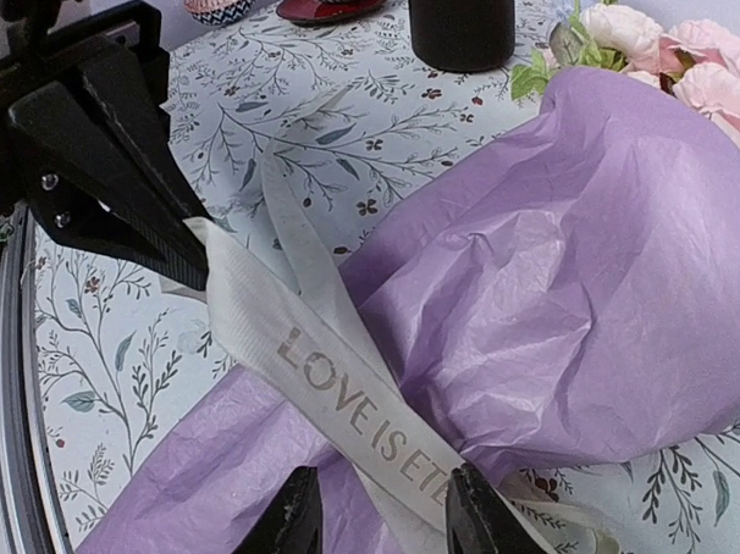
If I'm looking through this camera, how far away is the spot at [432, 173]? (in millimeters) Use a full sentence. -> The estimated depth of the spot at [432, 173] from the camera is 270 mm.
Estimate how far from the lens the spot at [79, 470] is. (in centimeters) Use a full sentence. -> Seen from the camera, the spot at [79, 470] lies at a depth of 18.9 cm.
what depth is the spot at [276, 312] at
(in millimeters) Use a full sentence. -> The distance from the camera to the spot at [276, 312] is 95 mm.
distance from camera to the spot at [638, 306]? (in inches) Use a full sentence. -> The distance between the lens and the spot at [638, 306] is 4.5 in.
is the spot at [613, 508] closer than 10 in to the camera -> yes
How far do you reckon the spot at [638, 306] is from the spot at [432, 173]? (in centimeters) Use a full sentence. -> The vector from the spot at [638, 306] to the spot at [432, 173] has a length of 18.0 cm.
